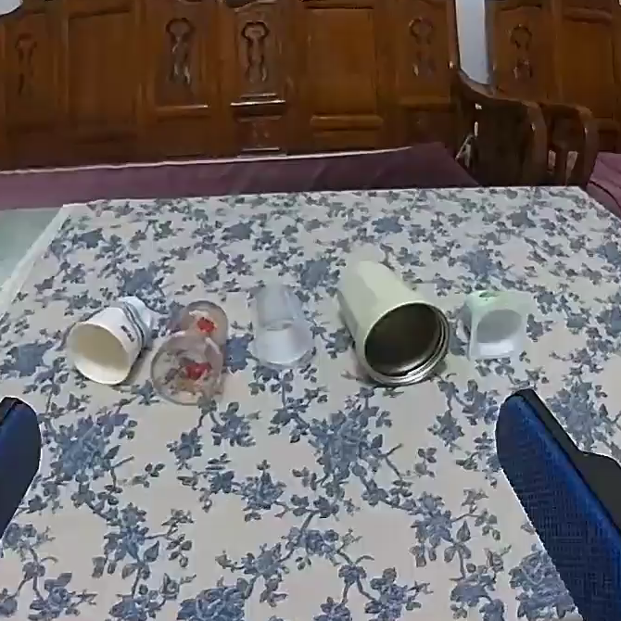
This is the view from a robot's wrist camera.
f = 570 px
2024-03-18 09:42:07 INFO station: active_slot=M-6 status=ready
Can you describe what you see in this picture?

I see a row of five cups and similar containers lying on a floral cloth, with carved wooden furniture behind and my blue gripper fingers at the edges.

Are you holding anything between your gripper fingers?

No, nothing.

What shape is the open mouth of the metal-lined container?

Round.

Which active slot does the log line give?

M-6

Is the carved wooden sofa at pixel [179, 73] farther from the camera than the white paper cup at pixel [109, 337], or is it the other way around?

The carved wooden sofa

